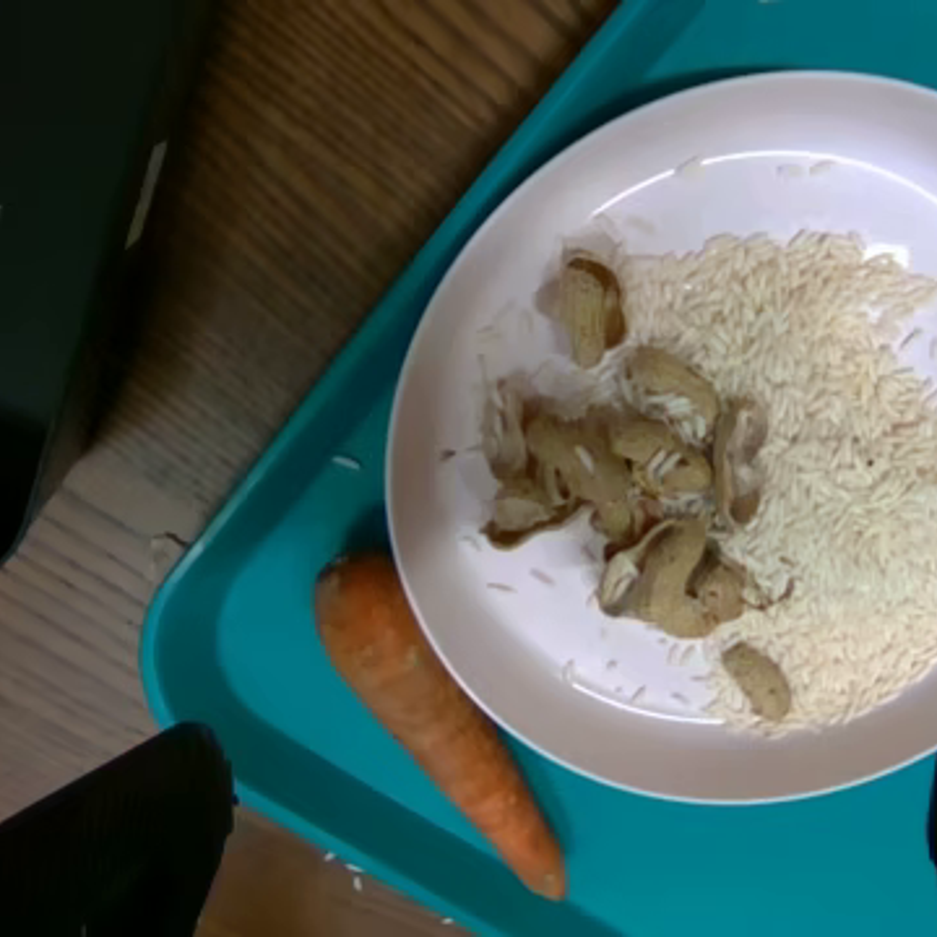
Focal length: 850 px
Q: In photo terms, if a rope tied to the white plate seen at <831, 152> is pulled rightwards, does the white plate seen at <831, 152> move away from the centre or toward the centre?
A: Away from the centre.
Q: Pushing it toward the image centre, which direction does the white plate seen at <831, 152> go: right or left?
A: Left.
Q: Which direction in the picture, right or left, would the orange carrot travel if it were pushed directly toward the gripper?
A: Right.
